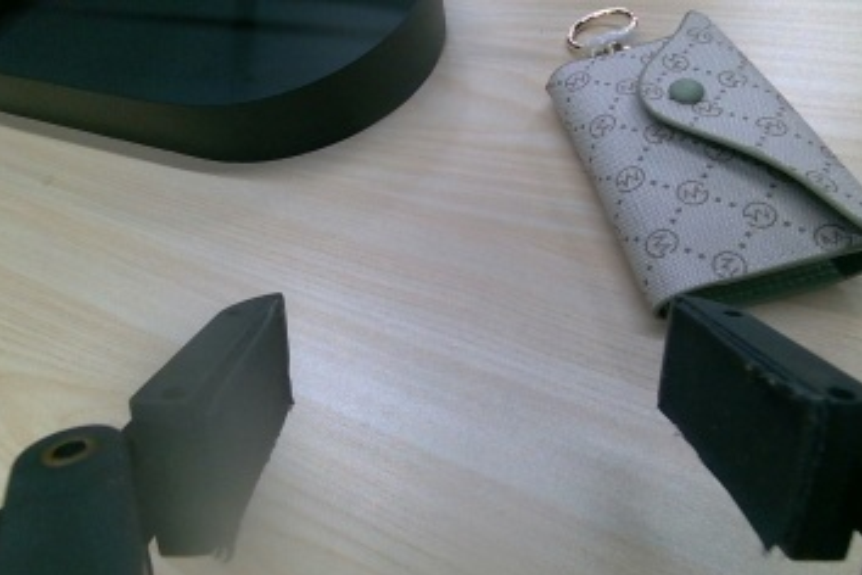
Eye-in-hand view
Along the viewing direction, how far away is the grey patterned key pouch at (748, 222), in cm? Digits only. 14.3
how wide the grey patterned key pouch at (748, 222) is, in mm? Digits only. 60
